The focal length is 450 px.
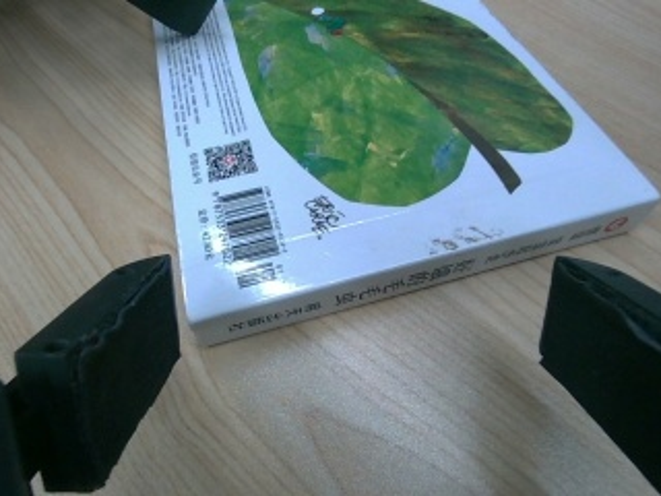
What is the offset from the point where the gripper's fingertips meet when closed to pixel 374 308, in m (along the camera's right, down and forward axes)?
(0.006, 0.010, 0.012)

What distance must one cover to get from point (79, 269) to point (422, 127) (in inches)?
4.43

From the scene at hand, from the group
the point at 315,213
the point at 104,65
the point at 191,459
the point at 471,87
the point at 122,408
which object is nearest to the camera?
the point at 122,408

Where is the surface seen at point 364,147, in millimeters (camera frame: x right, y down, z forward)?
(10, -30, 135)

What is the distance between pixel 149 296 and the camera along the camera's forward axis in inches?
2.92

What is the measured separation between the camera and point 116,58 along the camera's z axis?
7.28 inches

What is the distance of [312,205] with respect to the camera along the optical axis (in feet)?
0.41

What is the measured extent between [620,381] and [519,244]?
0.185 ft

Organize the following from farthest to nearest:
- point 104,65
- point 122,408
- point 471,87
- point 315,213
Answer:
1. point 104,65
2. point 471,87
3. point 315,213
4. point 122,408

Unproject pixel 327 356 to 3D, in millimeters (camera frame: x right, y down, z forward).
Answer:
(-1, 28, 117)

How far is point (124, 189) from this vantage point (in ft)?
0.48

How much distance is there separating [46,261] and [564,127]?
0.16 m

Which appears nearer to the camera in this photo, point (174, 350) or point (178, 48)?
point (174, 350)

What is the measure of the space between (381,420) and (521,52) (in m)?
0.13

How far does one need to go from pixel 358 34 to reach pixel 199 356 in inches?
5.00

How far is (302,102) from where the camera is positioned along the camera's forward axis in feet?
0.48

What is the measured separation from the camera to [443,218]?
122 millimetres

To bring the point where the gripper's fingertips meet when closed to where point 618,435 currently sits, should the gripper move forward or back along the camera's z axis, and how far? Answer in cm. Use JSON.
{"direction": "back", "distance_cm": 3.9}

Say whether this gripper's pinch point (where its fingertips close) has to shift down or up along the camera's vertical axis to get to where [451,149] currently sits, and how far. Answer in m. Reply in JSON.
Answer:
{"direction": "up", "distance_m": 0.036}

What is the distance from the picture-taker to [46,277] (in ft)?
0.43

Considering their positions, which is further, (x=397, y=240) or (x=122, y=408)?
(x=397, y=240)

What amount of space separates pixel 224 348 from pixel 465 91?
110 mm

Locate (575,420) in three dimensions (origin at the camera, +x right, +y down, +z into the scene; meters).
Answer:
(0.059, 0.041, 0.108)

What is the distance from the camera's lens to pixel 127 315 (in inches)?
2.66

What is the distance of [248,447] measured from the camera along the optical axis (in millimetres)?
105

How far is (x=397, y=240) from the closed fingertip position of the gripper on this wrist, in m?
0.01

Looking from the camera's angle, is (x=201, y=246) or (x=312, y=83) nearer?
(x=201, y=246)
